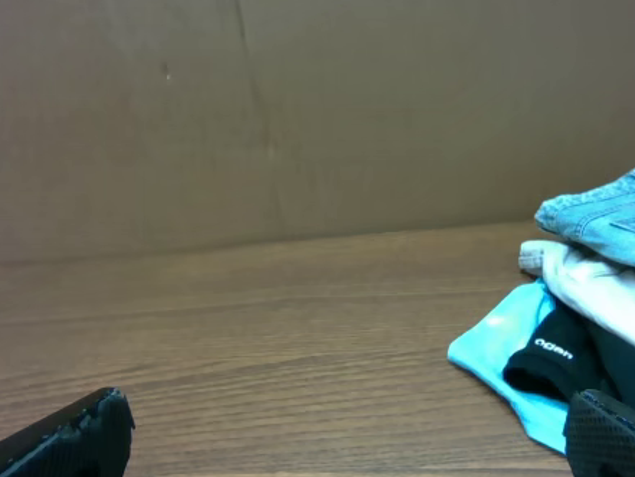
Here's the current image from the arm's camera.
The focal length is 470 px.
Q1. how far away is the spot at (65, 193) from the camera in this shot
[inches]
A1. 25.8 in

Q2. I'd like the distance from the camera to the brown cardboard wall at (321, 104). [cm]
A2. 56.6 cm

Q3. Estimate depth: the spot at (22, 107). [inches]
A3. 23.6 in

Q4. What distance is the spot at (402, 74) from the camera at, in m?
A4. 0.542 m

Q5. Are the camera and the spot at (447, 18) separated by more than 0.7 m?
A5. no

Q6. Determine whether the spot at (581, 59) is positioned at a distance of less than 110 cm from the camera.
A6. yes

